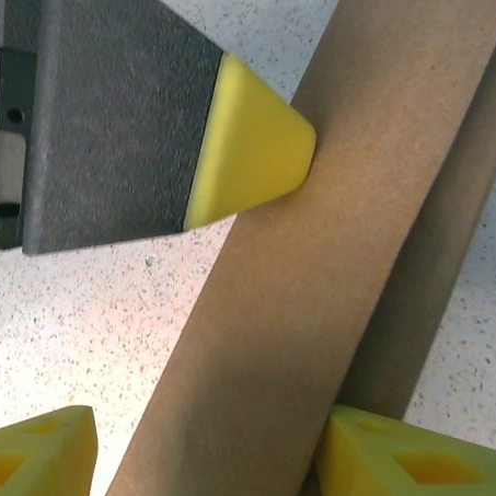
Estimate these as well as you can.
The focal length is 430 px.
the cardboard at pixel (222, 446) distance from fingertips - 0.8 cm
